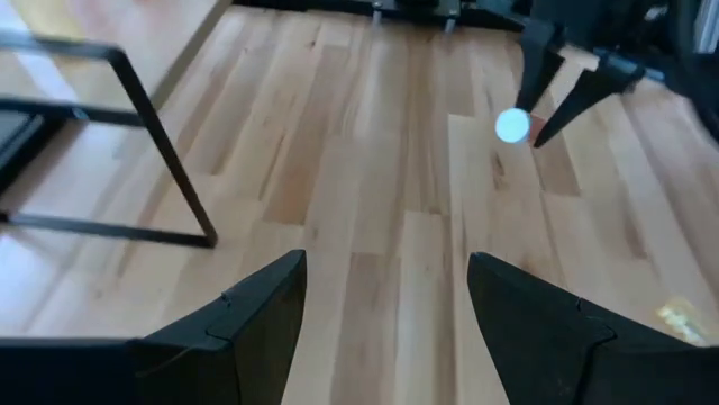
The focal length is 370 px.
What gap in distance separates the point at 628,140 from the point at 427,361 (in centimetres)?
35.2

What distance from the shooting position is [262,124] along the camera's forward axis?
0.394 m

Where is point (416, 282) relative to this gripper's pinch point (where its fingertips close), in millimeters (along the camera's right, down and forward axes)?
(34, 44, 187)

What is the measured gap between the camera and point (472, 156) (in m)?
0.383

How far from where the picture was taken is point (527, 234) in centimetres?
33.0

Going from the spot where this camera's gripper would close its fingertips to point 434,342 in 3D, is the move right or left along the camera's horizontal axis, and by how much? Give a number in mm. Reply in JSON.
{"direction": "right", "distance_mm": 44}

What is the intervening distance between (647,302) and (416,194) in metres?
0.212

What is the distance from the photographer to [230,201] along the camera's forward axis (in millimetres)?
333

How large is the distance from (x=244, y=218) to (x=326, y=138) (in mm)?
123

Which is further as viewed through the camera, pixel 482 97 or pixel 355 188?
pixel 482 97

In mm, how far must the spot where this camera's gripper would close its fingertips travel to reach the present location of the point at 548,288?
43

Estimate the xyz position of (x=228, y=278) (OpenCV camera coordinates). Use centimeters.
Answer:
(-10.7, 5.8, 29.0)

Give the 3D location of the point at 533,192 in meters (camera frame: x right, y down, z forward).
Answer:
(0.169, -0.013, 0.359)

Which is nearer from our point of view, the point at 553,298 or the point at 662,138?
the point at 553,298

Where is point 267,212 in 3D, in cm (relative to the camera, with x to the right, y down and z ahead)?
(-8.5, 0.6, 32.9)

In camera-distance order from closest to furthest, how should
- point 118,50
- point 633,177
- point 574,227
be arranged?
point 118,50, point 574,227, point 633,177

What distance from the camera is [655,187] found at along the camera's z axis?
1.223 feet

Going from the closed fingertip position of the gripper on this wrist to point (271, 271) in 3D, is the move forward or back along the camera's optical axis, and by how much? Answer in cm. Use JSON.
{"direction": "back", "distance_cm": 2.2}

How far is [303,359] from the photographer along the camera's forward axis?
0.848ft

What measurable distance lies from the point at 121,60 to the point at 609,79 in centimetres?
30.8

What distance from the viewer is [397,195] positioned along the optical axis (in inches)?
13.69

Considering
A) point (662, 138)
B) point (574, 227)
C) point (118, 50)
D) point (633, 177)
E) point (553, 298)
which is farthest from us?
point (662, 138)

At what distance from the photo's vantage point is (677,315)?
0.293 meters

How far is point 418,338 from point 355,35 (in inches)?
16.27

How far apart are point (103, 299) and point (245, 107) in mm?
235

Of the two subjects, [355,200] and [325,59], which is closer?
[355,200]

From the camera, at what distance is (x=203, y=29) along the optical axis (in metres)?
0.244
